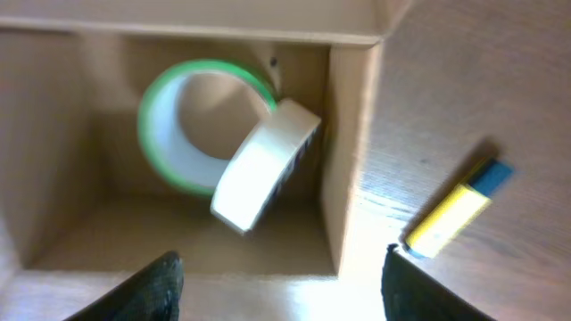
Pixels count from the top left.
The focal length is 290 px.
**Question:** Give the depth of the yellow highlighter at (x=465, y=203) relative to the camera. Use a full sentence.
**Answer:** The camera sees the yellow highlighter at (x=465, y=203) at a depth of 25.6 cm.

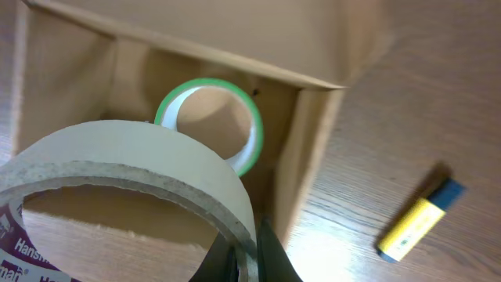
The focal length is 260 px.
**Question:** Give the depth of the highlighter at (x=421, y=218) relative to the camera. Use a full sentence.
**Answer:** The camera sees the highlighter at (x=421, y=218) at a depth of 27.5 cm.

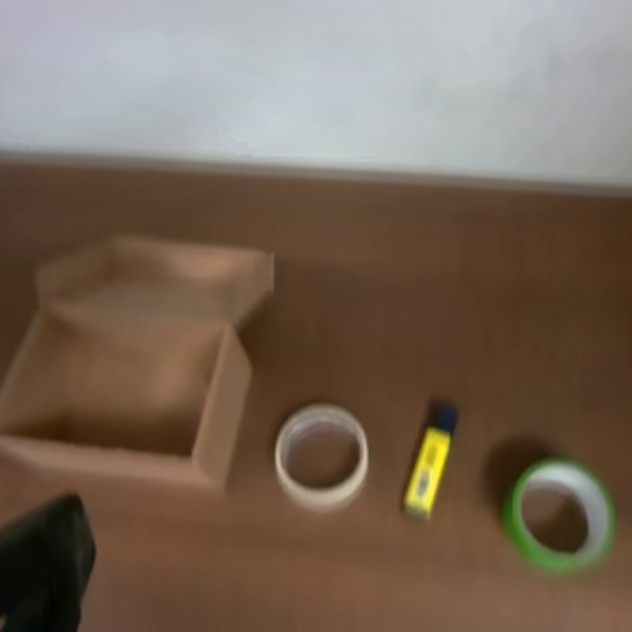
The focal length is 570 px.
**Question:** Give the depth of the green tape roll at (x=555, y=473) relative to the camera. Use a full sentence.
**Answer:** The camera sees the green tape roll at (x=555, y=473) at a depth of 53.0 cm.

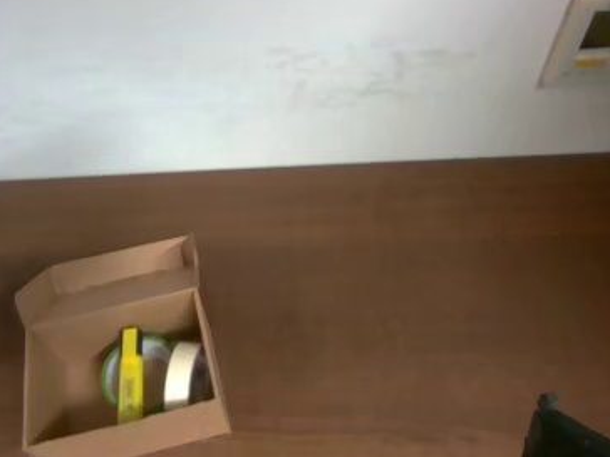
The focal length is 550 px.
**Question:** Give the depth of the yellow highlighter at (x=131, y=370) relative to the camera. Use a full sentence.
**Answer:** The camera sees the yellow highlighter at (x=131, y=370) at a depth of 58.6 cm.

